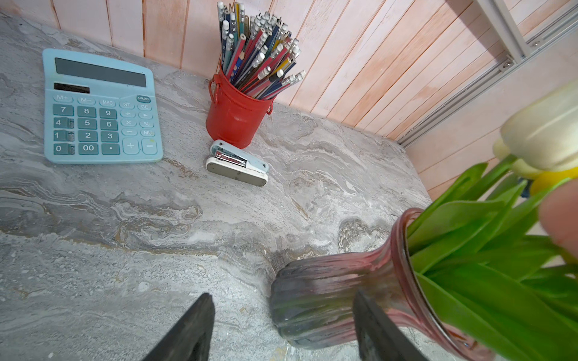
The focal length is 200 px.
Pulled directly away from the camera, would the vase lead the way ahead of the stapler?
no
If a grayscale depth render shows close things white and distant things black, which would be whiter, the vase or the stapler?
the vase
Calling sorted(objects, key=lambda o: o.y) on pixel coordinates with y pointing down, which is last, the stapler or the vase?
the vase
Is the stapler in the direction the gripper goes when it moves left in the camera image?
yes
